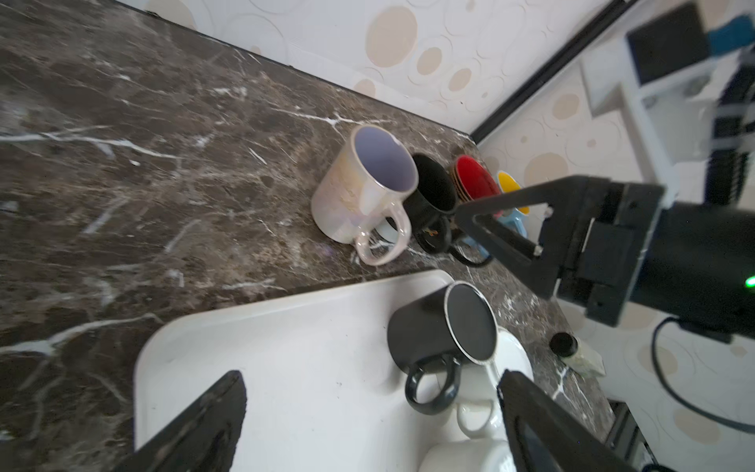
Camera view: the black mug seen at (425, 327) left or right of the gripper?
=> With respect to the fingers, the black mug seen at (425, 327) is located on the right.
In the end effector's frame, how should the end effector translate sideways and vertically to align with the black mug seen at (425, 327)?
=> To line the gripper up with the black mug seen at (425, 327) in its own frame, it should move 2.2 inches to the right and 4.4 inches down.
